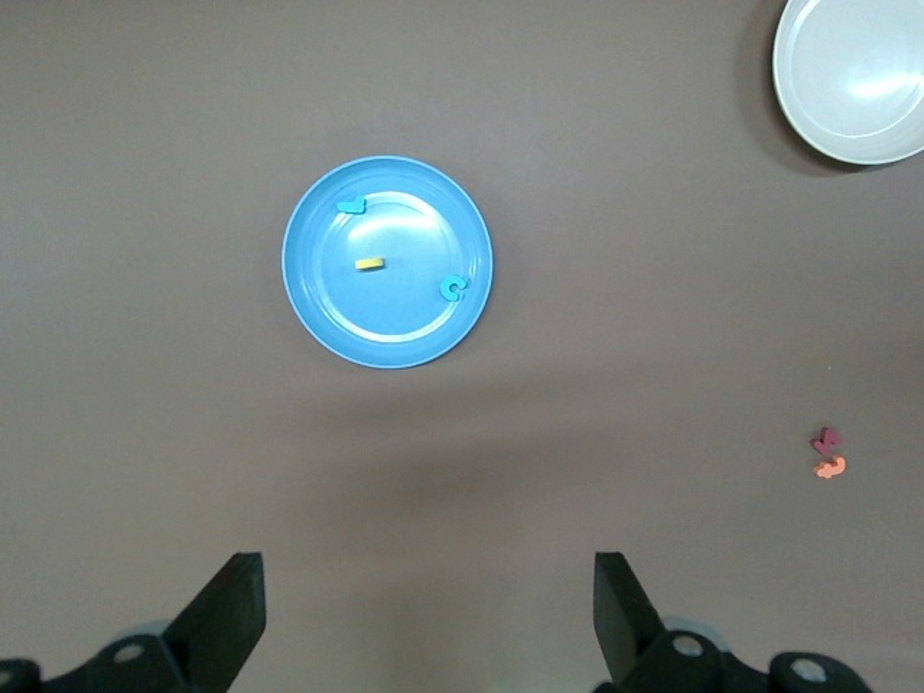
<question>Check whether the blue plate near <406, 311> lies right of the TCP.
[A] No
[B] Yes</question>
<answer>[A]</answer>
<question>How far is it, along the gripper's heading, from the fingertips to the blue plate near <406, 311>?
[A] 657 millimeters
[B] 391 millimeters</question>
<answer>[B]</answer>
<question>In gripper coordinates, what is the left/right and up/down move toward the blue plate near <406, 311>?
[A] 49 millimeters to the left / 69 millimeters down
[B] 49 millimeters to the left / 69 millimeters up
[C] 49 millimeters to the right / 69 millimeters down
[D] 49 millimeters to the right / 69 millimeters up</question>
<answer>[B]</answer>
